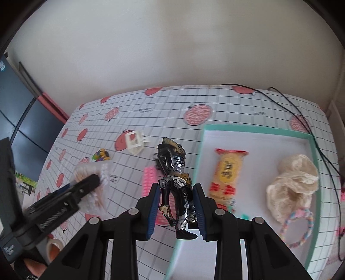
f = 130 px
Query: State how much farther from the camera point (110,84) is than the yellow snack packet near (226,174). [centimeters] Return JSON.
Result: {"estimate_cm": 37.6}
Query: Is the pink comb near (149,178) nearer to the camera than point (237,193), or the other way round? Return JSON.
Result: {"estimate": "point (237,193)"}
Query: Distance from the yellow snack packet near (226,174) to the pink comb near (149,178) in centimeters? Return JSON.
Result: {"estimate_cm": 13.3}
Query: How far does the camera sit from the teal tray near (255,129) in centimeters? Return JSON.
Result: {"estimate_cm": 20.9}
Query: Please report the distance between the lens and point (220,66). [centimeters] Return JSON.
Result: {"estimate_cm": 33.5}
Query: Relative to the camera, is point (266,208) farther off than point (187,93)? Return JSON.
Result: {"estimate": false}
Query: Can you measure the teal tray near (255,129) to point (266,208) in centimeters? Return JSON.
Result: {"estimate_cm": 14.1}
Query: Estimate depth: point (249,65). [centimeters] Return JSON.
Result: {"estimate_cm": 28.7}
